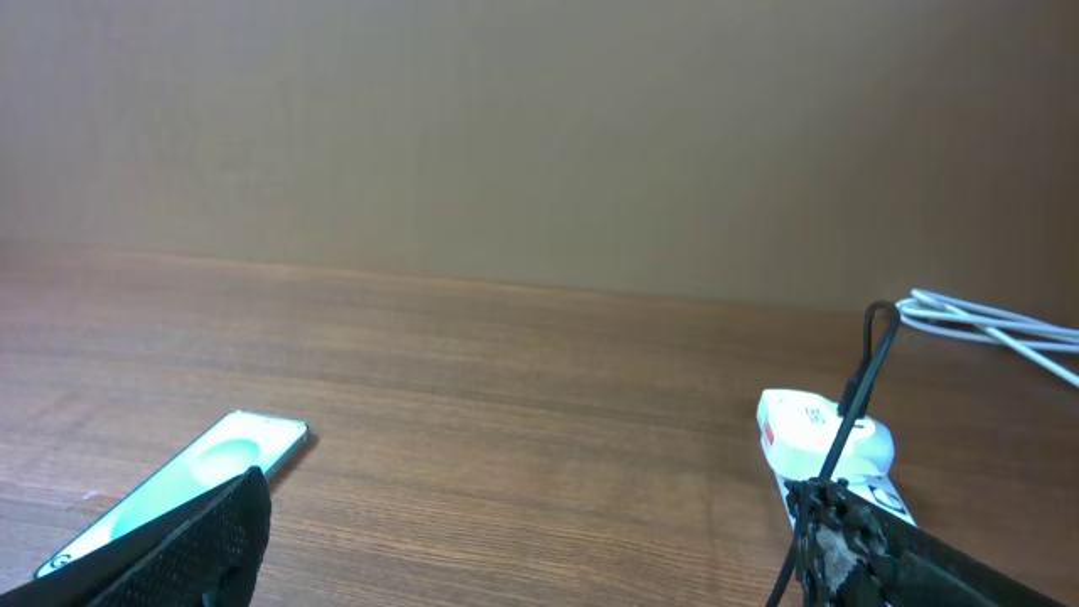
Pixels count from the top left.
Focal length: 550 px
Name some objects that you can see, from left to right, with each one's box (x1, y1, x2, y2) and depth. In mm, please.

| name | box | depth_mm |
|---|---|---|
| white plug adapter | [757, 389, 915, 524] | 329 |
| white cable | [897, 288, 1079, 388] | 592 |

